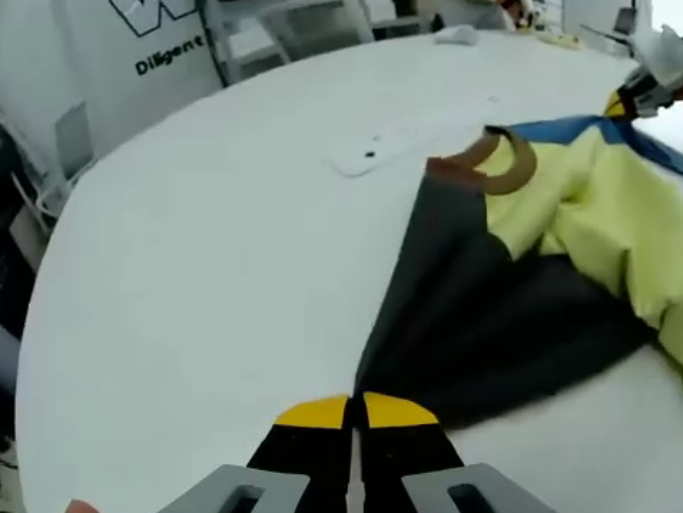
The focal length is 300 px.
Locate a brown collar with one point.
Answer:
[500, 165]

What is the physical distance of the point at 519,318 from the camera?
121 millimetres

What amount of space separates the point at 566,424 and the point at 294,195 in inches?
9.93

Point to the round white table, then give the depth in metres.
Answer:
[206, 272], 0.213 metres

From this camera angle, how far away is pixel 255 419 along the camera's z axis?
13.6 cm

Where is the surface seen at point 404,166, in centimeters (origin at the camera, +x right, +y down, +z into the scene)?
(5.5, -7.9, 25.6)

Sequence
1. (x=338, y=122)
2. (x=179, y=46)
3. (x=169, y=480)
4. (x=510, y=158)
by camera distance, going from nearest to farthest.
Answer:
(x=169, y=480) → (x=510, y=158) → (x=338, y=122) → (x=179, y=46)

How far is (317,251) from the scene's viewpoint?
206 mm

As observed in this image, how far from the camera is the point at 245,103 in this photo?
1.612ft

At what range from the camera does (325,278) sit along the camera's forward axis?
7.43 inches

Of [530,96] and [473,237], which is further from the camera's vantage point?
[530,96]

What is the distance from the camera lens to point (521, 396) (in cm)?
10.8

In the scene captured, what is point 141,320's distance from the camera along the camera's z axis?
19.4 centimetres

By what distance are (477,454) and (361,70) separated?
23.82 inches

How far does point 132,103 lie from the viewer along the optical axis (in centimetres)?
161.9

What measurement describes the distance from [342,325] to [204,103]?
66.2 centimetres

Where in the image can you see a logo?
[163,15]

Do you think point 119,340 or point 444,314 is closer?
point 444,314

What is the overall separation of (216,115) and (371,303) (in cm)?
49.3

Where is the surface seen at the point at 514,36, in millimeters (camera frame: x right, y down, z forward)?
(646, -843, 789)
